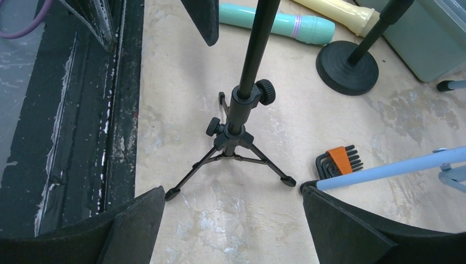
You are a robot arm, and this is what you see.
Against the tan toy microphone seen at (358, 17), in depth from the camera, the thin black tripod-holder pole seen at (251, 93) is closer.
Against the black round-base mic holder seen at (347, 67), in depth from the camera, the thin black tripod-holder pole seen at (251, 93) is closer.
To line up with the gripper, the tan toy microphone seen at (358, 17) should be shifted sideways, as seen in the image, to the left.
